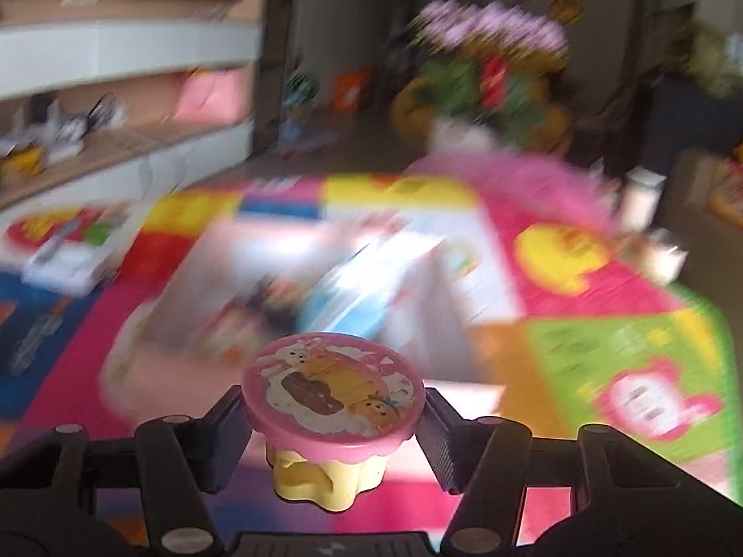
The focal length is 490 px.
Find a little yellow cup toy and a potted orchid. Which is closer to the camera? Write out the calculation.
Little yellow cup toy: at (333, 402), depth: about 11.3 cm
Potted orchid: at (479, 91), depth: about 114.8 cm
Depths: 11.3 < 114.8
Closer: little yellow cup toy
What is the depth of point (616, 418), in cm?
34.6
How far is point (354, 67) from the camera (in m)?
4.371
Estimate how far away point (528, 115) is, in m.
1.135
